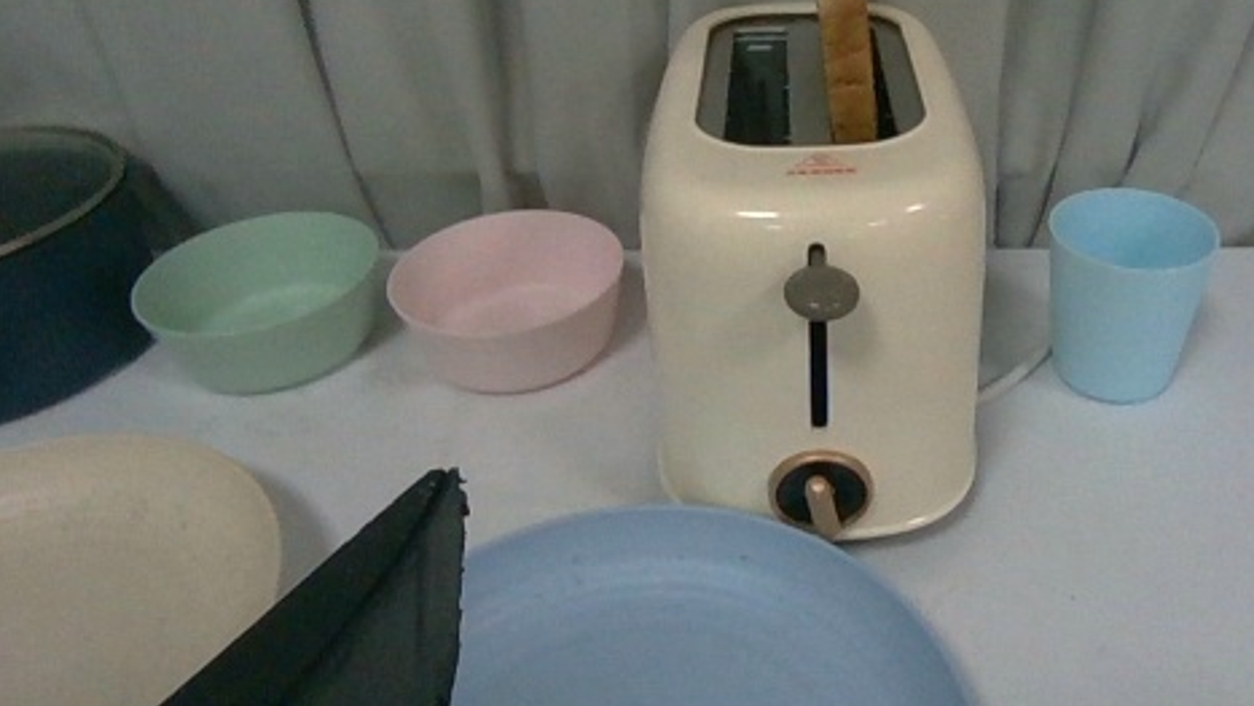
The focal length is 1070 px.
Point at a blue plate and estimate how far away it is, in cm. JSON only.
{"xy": [691, 685], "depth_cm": 37.3}
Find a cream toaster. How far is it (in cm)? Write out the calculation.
Location: (814, 264)
Edge pixels: (645, 271), (981, 271)
Size in pixels = 981 - 645 = 336 px
Physical size: about 12.0 cm
Distance = focal length * physical size / size in pixels = 1070 * 12.0 / 336 = 38.2 cm
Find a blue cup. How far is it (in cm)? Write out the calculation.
Location: (1121, 304)
Edge pixels: (1133, 189), (1133, 401)
Size in pixels = 401 - 189 = 212 px
Physical size: about 10.3 cm
Distance = focal length * physical size / size in pixels = 1070 * 10.3 / 212 = 52.0 cm
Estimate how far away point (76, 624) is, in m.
0.403
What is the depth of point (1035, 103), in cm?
56.9
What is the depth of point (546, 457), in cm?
48.9
